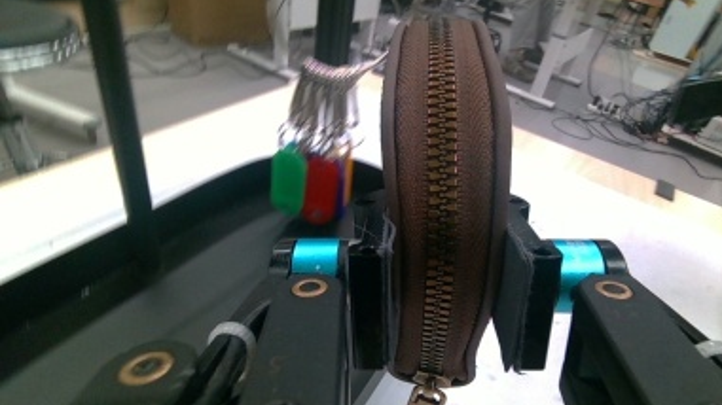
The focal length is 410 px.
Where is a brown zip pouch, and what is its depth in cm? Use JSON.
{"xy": [444, 95], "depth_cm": 8.5}
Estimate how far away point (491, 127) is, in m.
0.085
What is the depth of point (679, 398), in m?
0.049
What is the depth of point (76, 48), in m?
0.800
